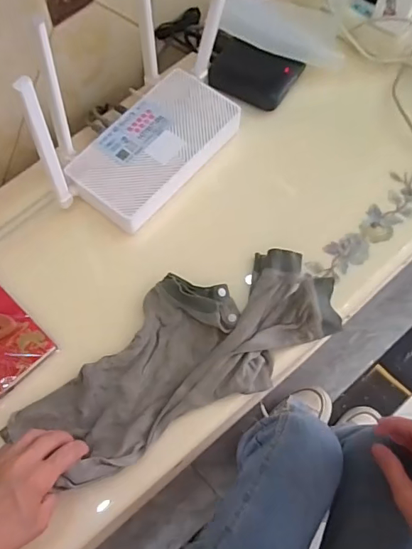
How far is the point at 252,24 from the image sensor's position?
2.169 feet

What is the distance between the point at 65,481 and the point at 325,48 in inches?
24.33

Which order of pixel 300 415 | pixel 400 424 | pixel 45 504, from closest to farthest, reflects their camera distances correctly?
pixel 45 504 → pixel 400 424 → pixel 300 415

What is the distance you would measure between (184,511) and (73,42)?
2.611 feet

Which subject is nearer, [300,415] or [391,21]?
[300,415]

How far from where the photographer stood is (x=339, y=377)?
3.244 feet

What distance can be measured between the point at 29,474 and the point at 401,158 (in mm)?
554

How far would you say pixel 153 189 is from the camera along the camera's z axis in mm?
551

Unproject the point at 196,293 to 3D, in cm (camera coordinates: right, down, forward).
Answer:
(-1.2, 2.6, 50.6)

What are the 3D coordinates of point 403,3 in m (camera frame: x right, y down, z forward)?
(0.233, -0.310, 0.643)

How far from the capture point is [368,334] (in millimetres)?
1036

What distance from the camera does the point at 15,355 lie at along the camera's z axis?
1.512 feet

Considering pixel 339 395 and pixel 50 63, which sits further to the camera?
pixel 339 395

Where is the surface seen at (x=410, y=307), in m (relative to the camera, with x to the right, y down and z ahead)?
(0.461, 0.087, 1.077)

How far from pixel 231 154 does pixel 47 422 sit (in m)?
0.407

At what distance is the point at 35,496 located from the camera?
0.331 meters

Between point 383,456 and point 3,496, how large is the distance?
34.9cm

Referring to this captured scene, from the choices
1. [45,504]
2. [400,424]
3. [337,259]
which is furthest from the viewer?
[337,259]

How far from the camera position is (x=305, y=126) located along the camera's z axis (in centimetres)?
65.4

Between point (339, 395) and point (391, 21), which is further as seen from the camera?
point (339, 395)

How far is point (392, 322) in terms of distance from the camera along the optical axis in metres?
1.079

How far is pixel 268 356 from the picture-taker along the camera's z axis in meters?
0.480

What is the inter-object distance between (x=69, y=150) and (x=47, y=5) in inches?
5.87
